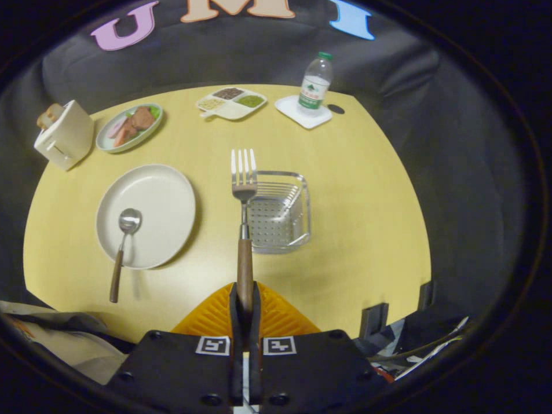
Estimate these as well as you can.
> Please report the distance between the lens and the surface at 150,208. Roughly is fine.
29 centimetres.
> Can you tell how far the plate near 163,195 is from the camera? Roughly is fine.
30 centimetres.
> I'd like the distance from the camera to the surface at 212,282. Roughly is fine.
26 centimetres.
